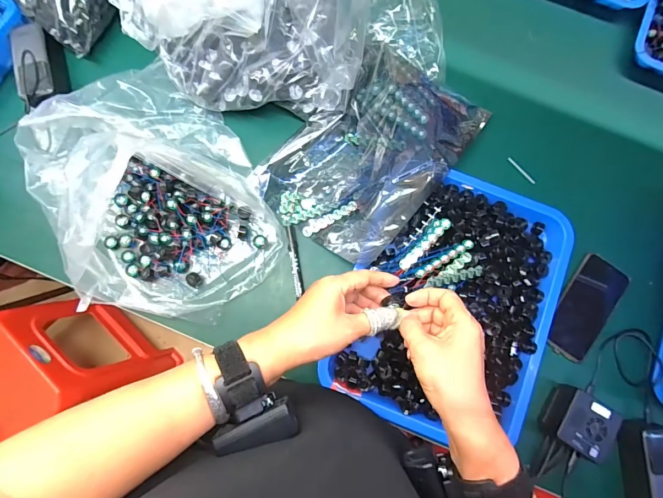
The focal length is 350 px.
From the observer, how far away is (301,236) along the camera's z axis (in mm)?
562

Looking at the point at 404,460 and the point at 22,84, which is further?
the point at 22,84

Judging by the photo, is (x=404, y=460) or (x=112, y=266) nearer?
(x=404, y=460)

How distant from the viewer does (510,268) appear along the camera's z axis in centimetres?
51.7

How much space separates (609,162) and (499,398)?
43.5cm

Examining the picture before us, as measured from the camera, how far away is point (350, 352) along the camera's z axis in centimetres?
52.5

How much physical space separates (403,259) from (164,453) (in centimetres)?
37.0

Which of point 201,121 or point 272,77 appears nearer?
point 272,77

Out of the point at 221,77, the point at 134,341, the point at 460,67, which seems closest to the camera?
the point at 221,77

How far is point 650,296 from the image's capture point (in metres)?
0.546

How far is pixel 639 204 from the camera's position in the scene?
0.567 meters

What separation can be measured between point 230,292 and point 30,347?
0.615 m

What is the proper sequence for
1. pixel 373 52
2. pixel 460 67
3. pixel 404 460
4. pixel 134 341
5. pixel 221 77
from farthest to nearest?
pixel 134 341
pixel 460 67
pixel 373 52
pixel 221 77
pixel 404 460

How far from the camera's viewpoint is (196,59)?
0.504m

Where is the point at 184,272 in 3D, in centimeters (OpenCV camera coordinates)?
(-22.9, 3.6, 54.6)

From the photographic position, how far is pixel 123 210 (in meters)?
0.556

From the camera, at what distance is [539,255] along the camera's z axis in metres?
0.547

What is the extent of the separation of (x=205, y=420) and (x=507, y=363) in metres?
0.438

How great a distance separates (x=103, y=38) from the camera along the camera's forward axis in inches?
23.77

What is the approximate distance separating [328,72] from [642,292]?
1.916ft

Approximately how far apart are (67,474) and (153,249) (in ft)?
1.173

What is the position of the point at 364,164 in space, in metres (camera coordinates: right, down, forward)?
(0.052, -0.134, 0.557)

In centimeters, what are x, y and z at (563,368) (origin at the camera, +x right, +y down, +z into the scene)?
(37.4, 19.2, 56.5)
